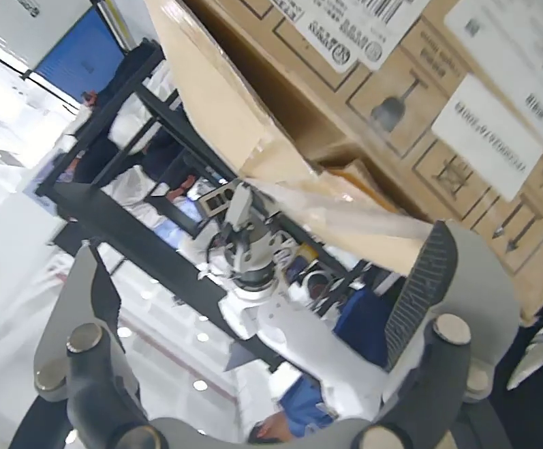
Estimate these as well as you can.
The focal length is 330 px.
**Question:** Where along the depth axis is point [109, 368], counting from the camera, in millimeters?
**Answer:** Point [109, 368] sits about 73 millimeters away.

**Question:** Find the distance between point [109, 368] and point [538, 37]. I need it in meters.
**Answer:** The distance is about 0.201 meters.

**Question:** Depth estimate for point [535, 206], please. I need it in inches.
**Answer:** Maybe 5.5 inches.

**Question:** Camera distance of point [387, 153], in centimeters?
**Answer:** 13.0 centimeters.

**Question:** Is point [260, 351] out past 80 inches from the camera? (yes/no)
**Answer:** no

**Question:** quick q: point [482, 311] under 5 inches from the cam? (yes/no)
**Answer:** yes

